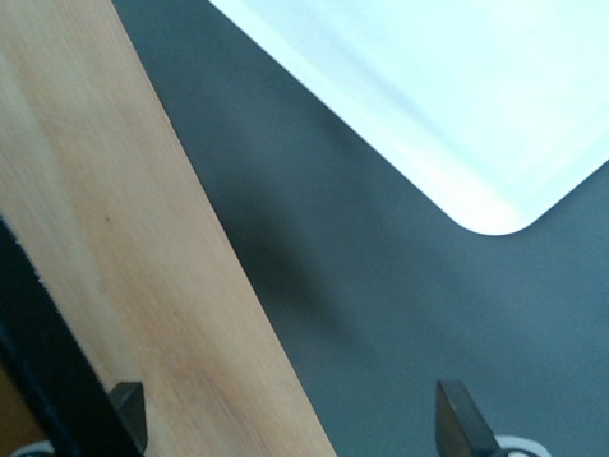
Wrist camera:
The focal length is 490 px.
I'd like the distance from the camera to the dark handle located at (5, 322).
0.091m from the camera.
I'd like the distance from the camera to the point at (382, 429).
0.440m from the camera.
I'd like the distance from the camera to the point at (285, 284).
0.422m from the camera.
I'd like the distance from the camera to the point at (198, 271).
0.203m from the camera.
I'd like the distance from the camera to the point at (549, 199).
0.295m from the camera.
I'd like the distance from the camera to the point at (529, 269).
0.321m from the camera.
